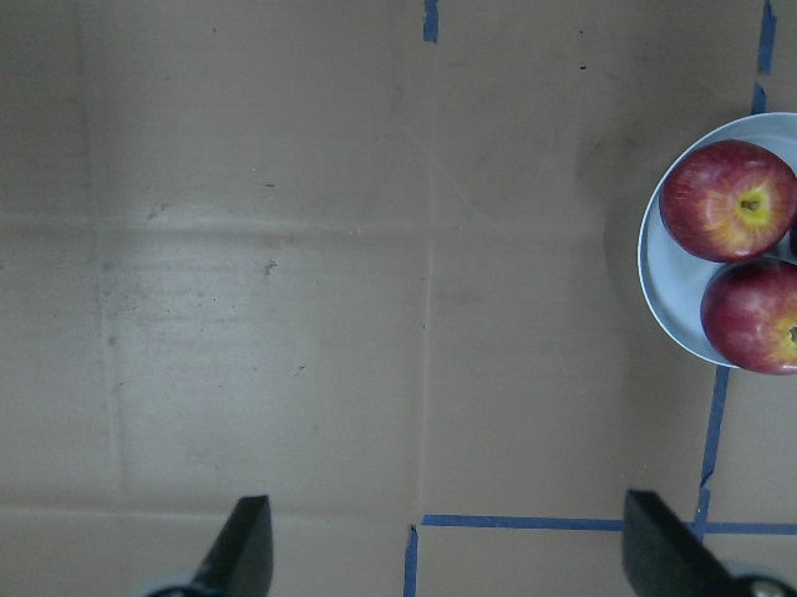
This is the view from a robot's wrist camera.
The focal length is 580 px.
If you stood in front of the camera looking at it, would the apple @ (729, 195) be on your left?
A: yes
B: no

A

If this photo were flipped top to bottom, which half would the apple appear in, left or right?
A: left
B: right

B

